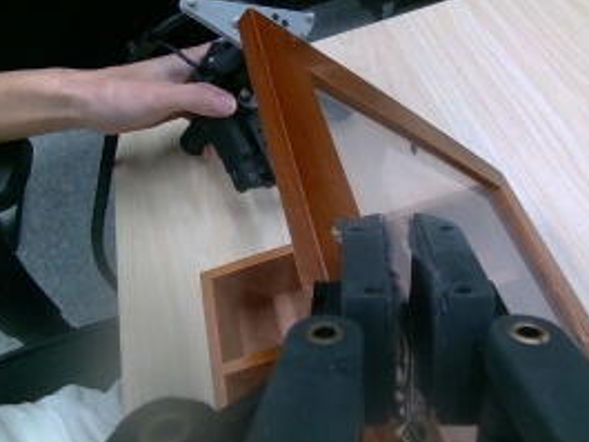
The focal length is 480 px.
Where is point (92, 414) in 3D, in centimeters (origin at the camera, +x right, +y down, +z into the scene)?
(-16.7, 16.2, 42.4)

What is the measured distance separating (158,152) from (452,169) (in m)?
0.283

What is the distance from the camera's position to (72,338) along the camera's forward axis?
1.747 feet

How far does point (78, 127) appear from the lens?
1.278 feet

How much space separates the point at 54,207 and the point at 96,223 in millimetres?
1007

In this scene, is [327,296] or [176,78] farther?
[176,78]

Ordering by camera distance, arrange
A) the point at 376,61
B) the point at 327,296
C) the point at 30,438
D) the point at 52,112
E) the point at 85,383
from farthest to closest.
the point at 85,383 > the point at 376,61 > the point at 30,438 > the point at 52,112 > the point at 327,296

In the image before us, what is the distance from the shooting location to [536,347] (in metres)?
0.064

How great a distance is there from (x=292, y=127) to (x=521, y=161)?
0.266 m

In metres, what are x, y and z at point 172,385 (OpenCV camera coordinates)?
(-0.080, 0.110, 0.333)

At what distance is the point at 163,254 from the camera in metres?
0.396

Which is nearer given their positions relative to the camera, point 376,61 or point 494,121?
point 494,121

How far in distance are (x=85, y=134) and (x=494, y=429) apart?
1632 millimetres

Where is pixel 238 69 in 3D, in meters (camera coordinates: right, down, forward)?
(-0.037, -0.103, 0.336)

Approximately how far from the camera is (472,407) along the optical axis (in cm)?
8.0

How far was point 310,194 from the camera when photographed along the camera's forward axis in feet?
0.471

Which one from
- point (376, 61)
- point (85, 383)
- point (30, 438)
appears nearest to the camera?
point (30, 438)

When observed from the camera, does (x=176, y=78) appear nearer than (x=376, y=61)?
Yes

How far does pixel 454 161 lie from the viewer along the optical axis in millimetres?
279

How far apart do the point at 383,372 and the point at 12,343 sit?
1.288 m

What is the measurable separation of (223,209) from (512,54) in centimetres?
30.0

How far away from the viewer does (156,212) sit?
1.384 ft

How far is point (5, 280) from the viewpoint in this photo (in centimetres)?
49.8
